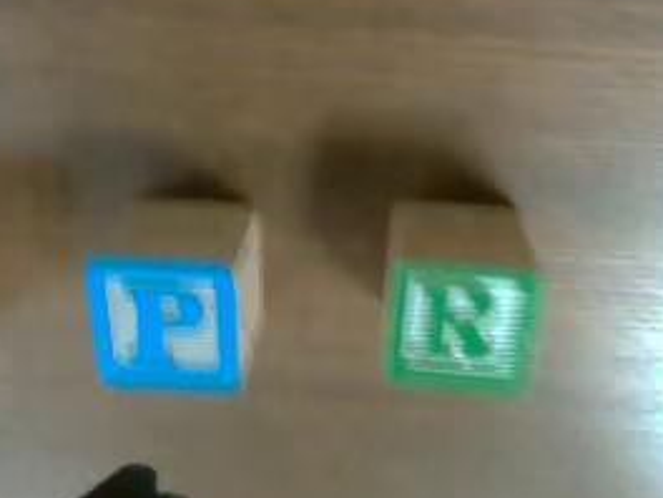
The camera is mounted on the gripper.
From this photo, how wide is the blue block, in inches?
1.2
